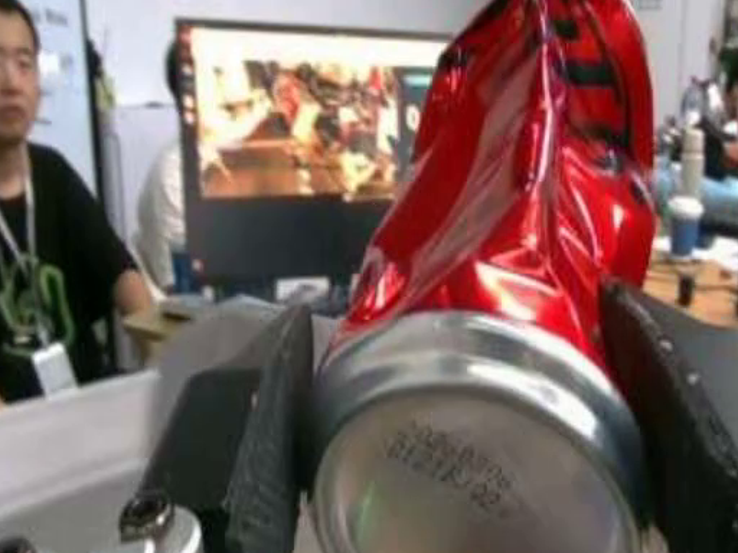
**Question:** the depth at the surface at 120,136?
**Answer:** Looks like 2.73 m.

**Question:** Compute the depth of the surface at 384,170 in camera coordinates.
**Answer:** That's 1.40 m.

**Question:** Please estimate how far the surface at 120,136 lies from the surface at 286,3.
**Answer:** Looks like 1.35 m.

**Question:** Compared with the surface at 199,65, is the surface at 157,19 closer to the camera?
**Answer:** No

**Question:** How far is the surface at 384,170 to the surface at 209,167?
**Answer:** It's about 0.34 m.

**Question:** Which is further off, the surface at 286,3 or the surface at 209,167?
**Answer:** The surface at 286,3 is the farther one.

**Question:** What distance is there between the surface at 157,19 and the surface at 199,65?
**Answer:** I get 1.96 m.

